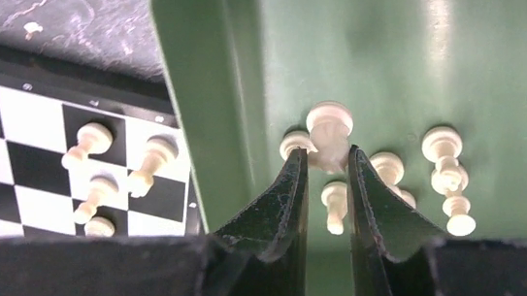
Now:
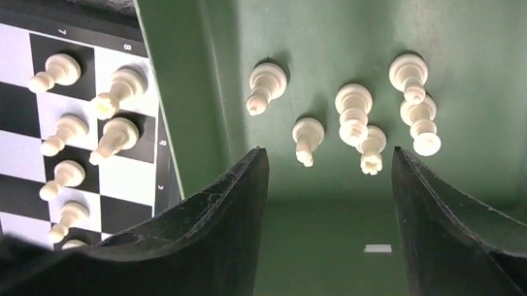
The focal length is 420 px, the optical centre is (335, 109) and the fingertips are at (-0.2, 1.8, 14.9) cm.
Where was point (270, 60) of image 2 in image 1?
[300, 128]
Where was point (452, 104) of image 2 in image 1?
[484, 172]
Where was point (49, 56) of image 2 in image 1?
[81, 126]
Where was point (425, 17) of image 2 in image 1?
[460, 92]
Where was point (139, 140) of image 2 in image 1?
[169, 201]
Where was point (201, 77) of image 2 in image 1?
[232, 147]
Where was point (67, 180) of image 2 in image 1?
[97, 235]
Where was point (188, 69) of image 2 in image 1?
[220, 141]
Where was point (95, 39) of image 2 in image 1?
[127, 110]
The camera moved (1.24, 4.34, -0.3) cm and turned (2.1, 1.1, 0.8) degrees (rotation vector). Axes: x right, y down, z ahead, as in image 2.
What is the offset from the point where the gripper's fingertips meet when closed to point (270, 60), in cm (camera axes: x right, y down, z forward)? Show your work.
In image 1: (300, 128)
Lens distortion: small
Without the rotation = (300, 128) rotated by (-2.1, -1.1, -0.8) degrees = (292, 144)
Shift in y = 144 - 60 = 84 px
Pixels from centre = 144 - 109 = 35 px
Depth = (focal length * move down - pixels from centre * move ahead) / shift = (420 * 4.34 - 35 * (-0.3)) / 84 = (1822.8 - (-10.5)) / 84 = 1833.3 / 84 = 21.8 cm
Right of the camera = (x - centre x) * depth / focal length = (270 - 335) * 21.8 / 420 = -3.4 cm
Down from the camera = (y - centre y) * depth / focal length = (60 - 109) * 21.8 / 420 = -2.5 cm
Offset = (right, down, depth) - fingertips = (-3.4, -2.5, 21.8) - (-0.2, 1.8, 14.9) = (-3.2, -4.3, 6.9) cm
Between the fingers? no
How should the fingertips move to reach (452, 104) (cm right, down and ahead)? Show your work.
In image 1: (484, 172)
Lens distortion: small
Without the rotation = (484, 172) rotated by (-2.1, -1.1, -0.8) degrees = (477, 185)
Shift in y = 185 - 104 = 81 px
Pixels from centre = 185 - 109 = 76 px
Depth = (focal length * move down - pixels from centre * move ahead) / shift = (420 * 4.34 - 76 * (-0.3)) / 81 = (1822.8 - (-22.8)) / 81 = 1845.6 / 81 = 22.8 cm
Right of the camera = (x - centre x) * depth / focal length = (452 - 335) * 22.8 / 420 = 6.4 cm
Down from the camera = (y - centre y) * depth / focal length = (104 - 109) * 22.8 / 420 = -0.3 cm
Offset = (right, down, depth) - fingertips = (6.4, -0.3, 22.8) - (-0.2, 1.8, 14.9) = (6.6, -2.1, 7.9) cm
Between the fingers? no
